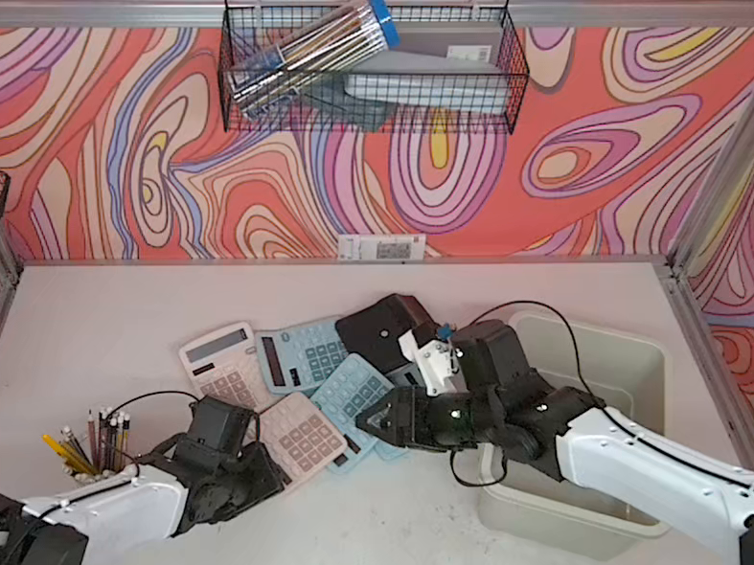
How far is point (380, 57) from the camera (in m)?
0.820
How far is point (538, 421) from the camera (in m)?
0.643
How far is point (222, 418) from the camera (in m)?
0.739
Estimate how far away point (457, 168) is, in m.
1.135
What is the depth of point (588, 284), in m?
1.222
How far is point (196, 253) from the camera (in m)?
1.252
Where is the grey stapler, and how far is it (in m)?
(414, 81), 0.895 m
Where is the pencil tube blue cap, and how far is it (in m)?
(364, 32), 0.791 m
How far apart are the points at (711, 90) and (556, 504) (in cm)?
67.1
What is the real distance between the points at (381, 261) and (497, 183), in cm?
23.9
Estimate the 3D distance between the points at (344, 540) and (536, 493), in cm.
26.1
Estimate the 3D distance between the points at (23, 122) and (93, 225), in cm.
20.8
